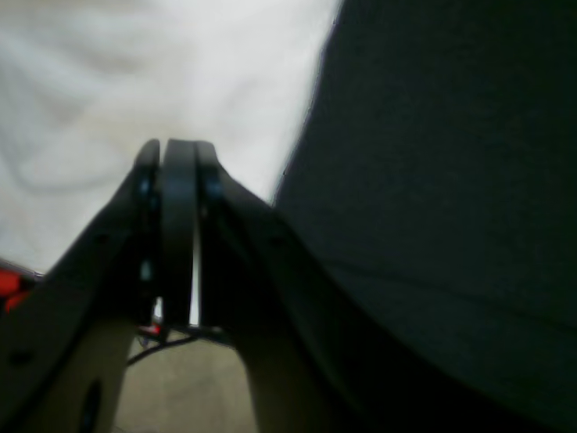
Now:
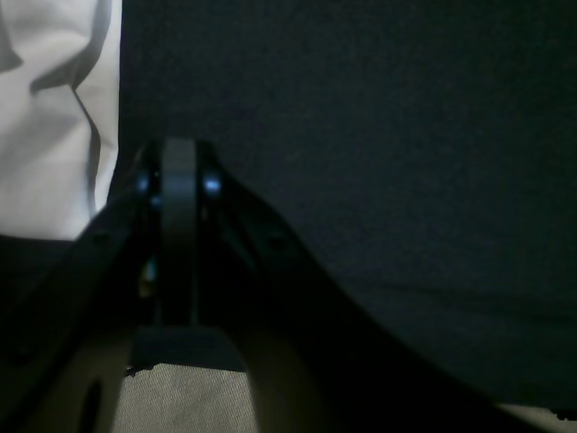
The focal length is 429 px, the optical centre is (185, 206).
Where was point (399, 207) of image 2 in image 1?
[548, 228]
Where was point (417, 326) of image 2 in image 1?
[533, 357]
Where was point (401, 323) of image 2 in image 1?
[517, 351]
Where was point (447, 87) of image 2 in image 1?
out of view
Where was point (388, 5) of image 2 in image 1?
out of view
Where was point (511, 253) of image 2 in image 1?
out of view
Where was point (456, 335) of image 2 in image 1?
[573, 372]
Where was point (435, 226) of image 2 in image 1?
out of view
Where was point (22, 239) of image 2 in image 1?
hidden
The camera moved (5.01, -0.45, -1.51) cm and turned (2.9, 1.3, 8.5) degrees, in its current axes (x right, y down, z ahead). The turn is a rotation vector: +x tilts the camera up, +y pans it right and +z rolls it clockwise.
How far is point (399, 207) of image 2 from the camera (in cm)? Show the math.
Match in image 1: (548, 228)
Lens distortion: small
With the camera's turn undone = (548, 228) rotated by (-2.9, -1.3, -8.5) degrees = (533, 197)
Shift in x = 533 - 399 = 134 px
Pixels from centre = 533 - 185 = 348 px
Depth = (focal length · move right - pixels from centre · move ahead) / shift = (429 · 5.01 - 348 · (-1.51)) / 134 = (2149.29 - (-525.48)) / 134 = 2674.77 / 134 = 20.0 cm
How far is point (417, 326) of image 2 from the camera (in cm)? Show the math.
Match in image 1: (533, 357)
Lens distortion: small
With the camera's turn undone = (533, 357) rotated by (-2.9, -1.3, -8.5) degrees = (542, 326)
Shift in x = 542 - 417 = 125 px
Pixels from centre = 542 - 185 = 357 px
Depth = (focal length · move right - pixels from centre · move ahead) / shift = (429 · 5.01 - 357 · (-1.51)) / 125 = (2149.29 - (-539.07)) / 125 = 2688.36 / 125 = 21.5 cm
